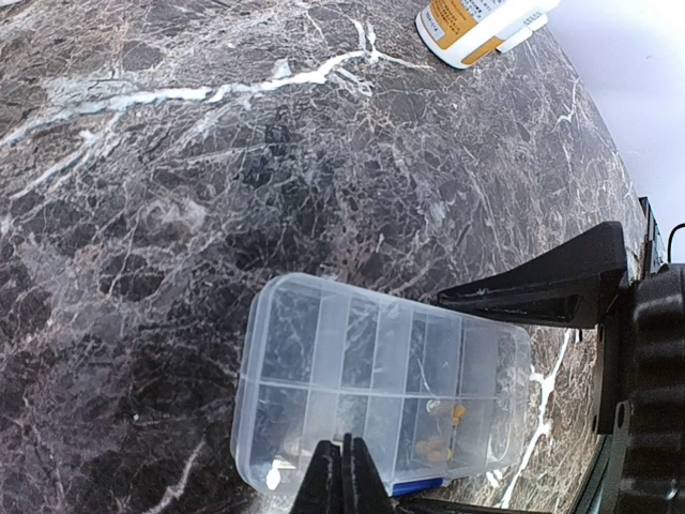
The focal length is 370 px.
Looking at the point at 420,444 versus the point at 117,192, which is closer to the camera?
the point at 117,192

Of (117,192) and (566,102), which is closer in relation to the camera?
(117,192)

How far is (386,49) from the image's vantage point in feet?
0.585

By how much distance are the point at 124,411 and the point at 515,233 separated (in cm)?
20.9

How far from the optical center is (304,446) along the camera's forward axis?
0.369 feet

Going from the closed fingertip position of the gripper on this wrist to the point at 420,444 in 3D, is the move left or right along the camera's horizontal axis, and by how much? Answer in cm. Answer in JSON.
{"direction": "right", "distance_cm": 3.3}

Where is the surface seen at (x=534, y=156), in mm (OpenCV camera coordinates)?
(148, -75, 236)

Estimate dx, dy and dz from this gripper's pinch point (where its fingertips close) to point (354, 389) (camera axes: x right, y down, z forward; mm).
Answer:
(5, -7, 34)

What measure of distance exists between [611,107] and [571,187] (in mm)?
335

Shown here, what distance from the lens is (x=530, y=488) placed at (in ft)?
0.553

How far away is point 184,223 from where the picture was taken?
0.111 metres

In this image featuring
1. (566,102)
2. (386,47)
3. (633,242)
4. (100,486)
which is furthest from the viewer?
(633,242)

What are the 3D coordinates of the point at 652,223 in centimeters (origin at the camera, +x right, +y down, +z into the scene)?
(51.6, -5.7, 43.6)

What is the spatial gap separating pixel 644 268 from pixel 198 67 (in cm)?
52.2

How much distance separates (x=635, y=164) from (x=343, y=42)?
56.1 cm

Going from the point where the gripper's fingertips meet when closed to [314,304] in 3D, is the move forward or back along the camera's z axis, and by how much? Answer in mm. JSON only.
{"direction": "forward", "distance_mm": 34}

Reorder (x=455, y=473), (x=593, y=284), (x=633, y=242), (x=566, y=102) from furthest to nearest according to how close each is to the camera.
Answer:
(x=633, y=242), (x=566, y=102), (x=455, y=473), (x=593, y=284)

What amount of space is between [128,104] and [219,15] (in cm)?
6.2

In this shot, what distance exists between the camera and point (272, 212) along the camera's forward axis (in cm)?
12.7

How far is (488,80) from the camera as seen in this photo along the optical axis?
0.228 m

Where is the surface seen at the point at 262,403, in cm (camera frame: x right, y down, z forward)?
(-2.3, 4.6, 11.0)

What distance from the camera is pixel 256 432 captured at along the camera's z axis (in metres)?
0.102

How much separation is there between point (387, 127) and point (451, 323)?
9.3cm

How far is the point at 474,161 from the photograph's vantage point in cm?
19.3

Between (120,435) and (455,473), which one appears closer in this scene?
(120,435)

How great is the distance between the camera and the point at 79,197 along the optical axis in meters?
0.095

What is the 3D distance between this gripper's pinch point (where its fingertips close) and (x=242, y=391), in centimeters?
3.4
